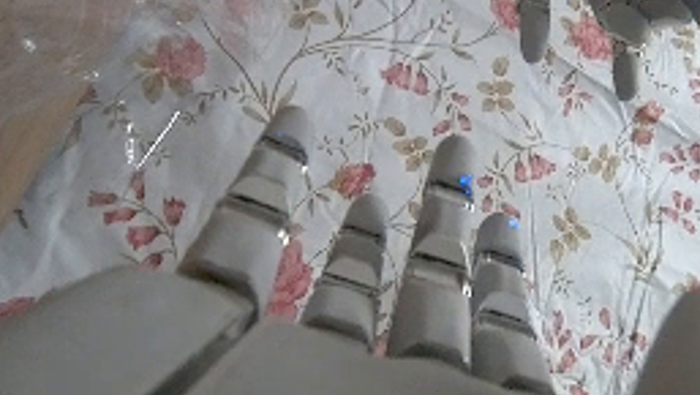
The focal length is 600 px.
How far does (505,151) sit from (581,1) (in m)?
0.22

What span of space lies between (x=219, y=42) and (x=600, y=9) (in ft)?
1.45

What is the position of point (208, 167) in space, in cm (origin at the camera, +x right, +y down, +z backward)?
(-12.6, -2.5, -62.9)

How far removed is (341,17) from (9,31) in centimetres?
33.1

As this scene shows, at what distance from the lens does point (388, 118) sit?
678 millimetres

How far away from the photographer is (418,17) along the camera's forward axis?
0.70m

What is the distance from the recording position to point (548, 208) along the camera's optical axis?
68.6 centimetres

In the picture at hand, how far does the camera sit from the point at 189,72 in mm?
643

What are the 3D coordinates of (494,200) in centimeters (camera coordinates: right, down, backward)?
(16.8, 0.3, -67.8)

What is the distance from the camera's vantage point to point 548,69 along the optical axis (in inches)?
28.41

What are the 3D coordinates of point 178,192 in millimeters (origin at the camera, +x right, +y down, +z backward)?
(-151, -4, -621)

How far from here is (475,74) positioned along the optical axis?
0.71 meters

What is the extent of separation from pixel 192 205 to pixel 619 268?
475 mm

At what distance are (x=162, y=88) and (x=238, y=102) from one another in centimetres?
6.7

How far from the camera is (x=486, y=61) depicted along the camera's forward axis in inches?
27.96

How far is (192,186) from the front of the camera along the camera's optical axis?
624 millimetres

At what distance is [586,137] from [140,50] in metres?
0.49

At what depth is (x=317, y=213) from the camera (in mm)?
637
